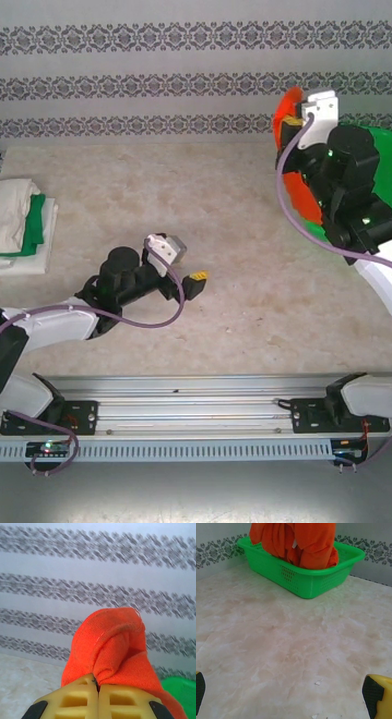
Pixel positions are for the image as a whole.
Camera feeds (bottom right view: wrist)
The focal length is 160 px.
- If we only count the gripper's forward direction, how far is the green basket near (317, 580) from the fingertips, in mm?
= 320
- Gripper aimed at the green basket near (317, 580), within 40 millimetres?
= nope
